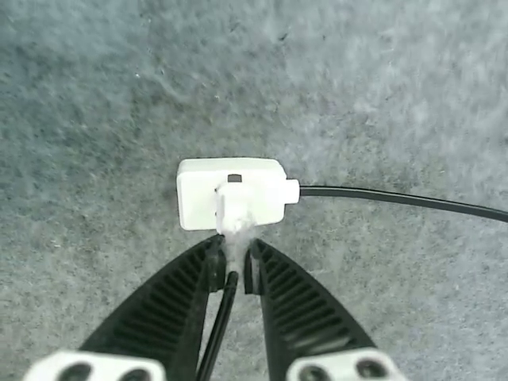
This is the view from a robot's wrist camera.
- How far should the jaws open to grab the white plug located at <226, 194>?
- 2.2 inches.
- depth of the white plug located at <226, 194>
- 5.7 inches.
